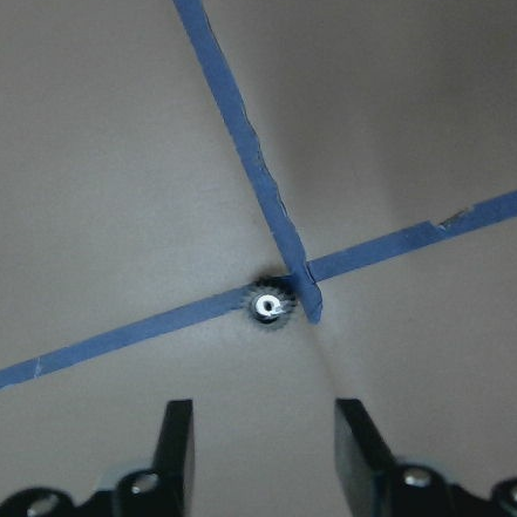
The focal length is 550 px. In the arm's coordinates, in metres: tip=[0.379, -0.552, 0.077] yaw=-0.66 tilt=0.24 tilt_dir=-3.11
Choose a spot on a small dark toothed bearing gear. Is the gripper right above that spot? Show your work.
Small dark toothed bearing gear: pixel (271, 299)
Going straight down, the gripper lands at: (283, 319)
Offset right in the image: about -0.005 m
Offset up in the image: about 0.010 m
Image right, in the arm's axes = (cos(yaw), sin(yaw)) = (cos(-0.66), sin(-0.66)) = (0.790, -0.613)
Image up, in the arm's axes = (-sin(yaw), cos(yaw)) = (0.613, 0.790)
Move = offset right * image right + offset up * image up = -0.005 * (0.790, -0.613) + 0.010 * (0.613, 0.790) = (0.002, 0.011) m
Goal = tip + move = (0.379, -0.552) + (0.002, 0.011) = (0.381, -0.541) m
Length of the move = sqrt(0.002^2 + 0.011^2) = 0.011 m
Lined up (within 0.02 m)? 0.011 < 0.02, so yes
